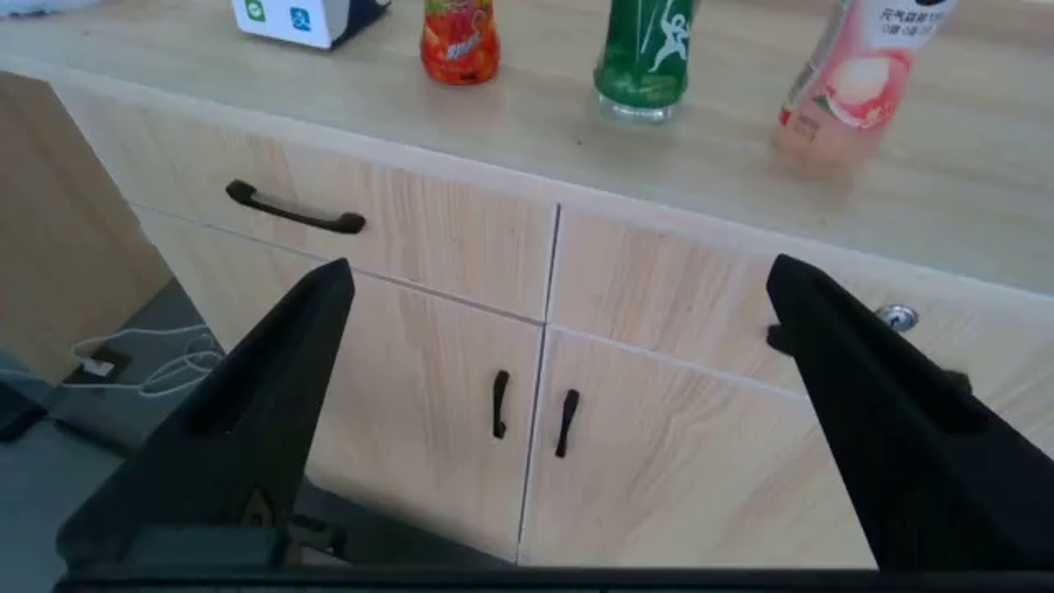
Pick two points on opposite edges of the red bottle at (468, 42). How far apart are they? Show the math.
Actual size ~ 6.2 cm
Endpoints: (420, 42), (499, 42)
Size in the image = 499 - 420 = 79 px
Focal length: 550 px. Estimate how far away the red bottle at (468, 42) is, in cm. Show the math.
Depth = focal length * actual size / size in the image = 550 * 6.2 / 79 = 43.2 cm
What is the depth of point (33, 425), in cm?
123.1
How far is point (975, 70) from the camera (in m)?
0.481
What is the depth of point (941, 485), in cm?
7.2
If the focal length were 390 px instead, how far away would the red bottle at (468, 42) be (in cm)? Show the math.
Depth = focal length * actual size / size in the image = 390 * 6.2 / 79 = 30.6 cm
